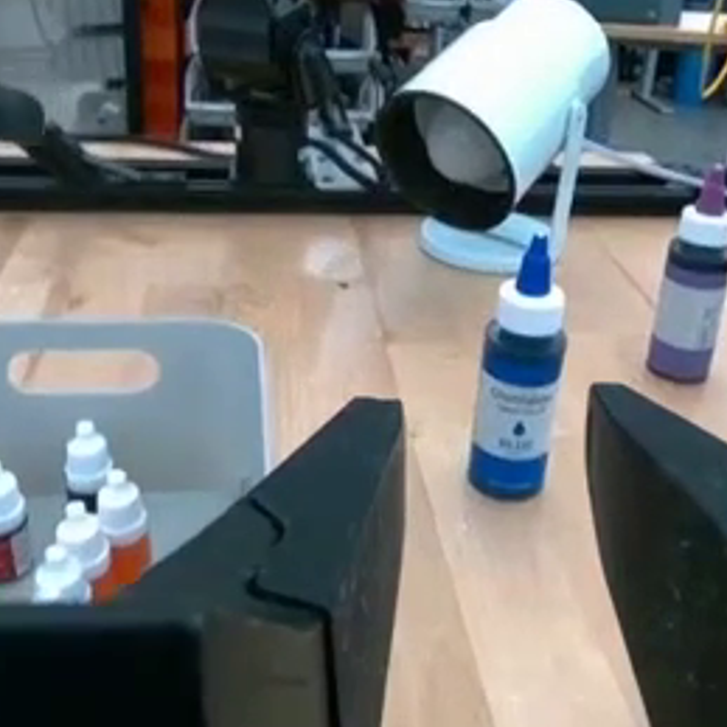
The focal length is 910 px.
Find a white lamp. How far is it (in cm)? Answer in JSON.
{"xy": [481, 119], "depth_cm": 51.5}
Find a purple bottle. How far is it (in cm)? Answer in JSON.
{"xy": [700, 256], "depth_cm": 45.4}
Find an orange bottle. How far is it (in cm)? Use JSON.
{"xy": [119, 498], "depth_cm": 30.7}
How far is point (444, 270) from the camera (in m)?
0.596
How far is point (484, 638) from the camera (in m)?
0.312
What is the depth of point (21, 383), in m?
0.437
